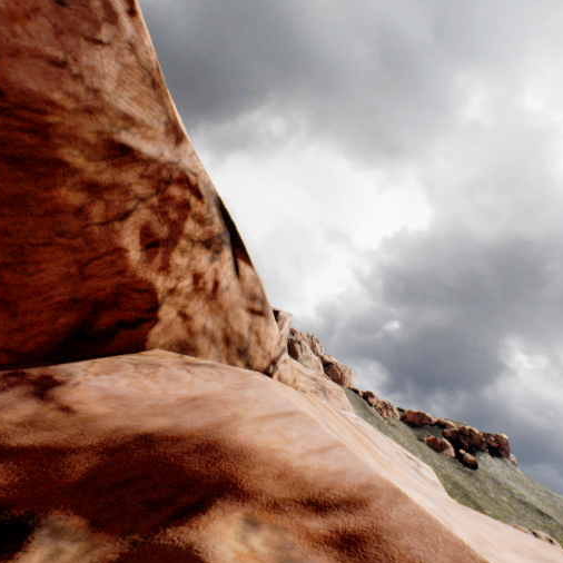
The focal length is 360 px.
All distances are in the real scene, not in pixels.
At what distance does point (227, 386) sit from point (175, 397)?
0.69 metres

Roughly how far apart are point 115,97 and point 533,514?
3836 inches

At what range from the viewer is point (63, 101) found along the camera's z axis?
18.7 ft

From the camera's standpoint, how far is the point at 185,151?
7.10 m

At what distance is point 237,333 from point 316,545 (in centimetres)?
612

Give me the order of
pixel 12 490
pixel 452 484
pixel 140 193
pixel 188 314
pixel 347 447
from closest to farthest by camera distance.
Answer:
pixel 12 490 → pixel 347 447 → pixel 140 193 → pixel 188 314 → pixel 452 484

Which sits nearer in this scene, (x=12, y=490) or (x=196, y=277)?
(x=12, y=490)

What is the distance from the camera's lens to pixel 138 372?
5465 millimetres

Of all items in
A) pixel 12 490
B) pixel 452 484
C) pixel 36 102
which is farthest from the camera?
pixel 452 484

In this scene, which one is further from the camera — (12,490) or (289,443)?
(289,443)

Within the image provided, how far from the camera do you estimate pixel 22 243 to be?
5564 millimetres

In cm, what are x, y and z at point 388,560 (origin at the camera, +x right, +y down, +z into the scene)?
(63, 161, 204)

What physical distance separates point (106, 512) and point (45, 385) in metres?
3.15

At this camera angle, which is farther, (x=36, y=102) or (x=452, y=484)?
(x=452, y=484)

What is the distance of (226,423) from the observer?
376 centimetres

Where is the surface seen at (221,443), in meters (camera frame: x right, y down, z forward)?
(-0.53, 1.47, 3.33)

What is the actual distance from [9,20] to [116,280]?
13.4 ft

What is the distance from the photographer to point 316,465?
9.88 ft

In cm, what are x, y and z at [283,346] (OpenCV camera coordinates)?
(8, 177, 977)

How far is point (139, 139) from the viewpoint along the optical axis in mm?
6431

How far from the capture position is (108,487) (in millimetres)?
2728

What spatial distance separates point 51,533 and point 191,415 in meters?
1.76

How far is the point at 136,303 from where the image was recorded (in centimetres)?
636
